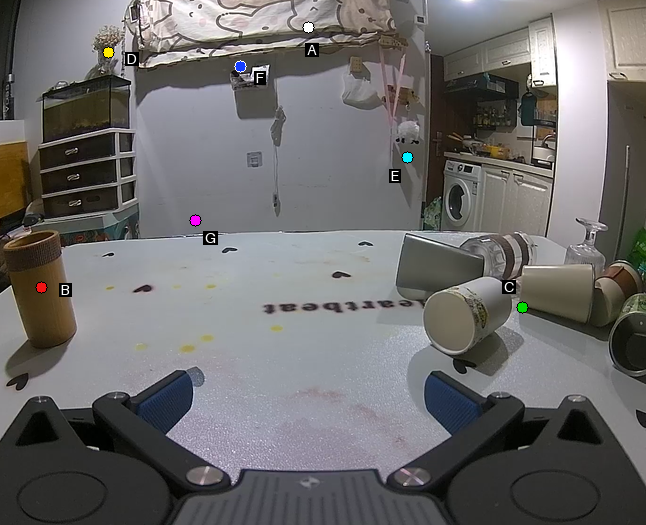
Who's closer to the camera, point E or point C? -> point C
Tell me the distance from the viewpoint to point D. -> roughly 926 mm
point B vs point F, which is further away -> point F
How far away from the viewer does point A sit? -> roughly 1047 mm
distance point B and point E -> roughly 1262 mm
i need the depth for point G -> roughly 1272 mm
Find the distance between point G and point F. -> roughly 607 mm
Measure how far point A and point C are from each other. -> roughly 1139 mm
